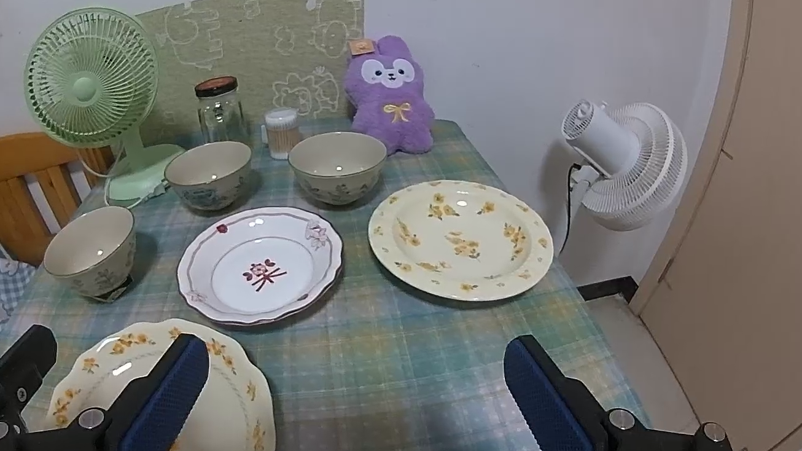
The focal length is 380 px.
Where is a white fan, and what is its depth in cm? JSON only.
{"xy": [632, 148], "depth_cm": 59.0}
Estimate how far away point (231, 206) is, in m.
0.518
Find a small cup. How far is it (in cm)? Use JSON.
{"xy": [216, 184], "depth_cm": 44.3}
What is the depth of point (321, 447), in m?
0.257
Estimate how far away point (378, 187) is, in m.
0.538
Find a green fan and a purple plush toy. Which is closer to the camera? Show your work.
Green fan: at (89, 76), depth ≈ 38.2 cm
Purple plush toy: at (383, 82), depth ≈ 58.4 cm
Depths: 38.2 < 58.4
Closer: green fan
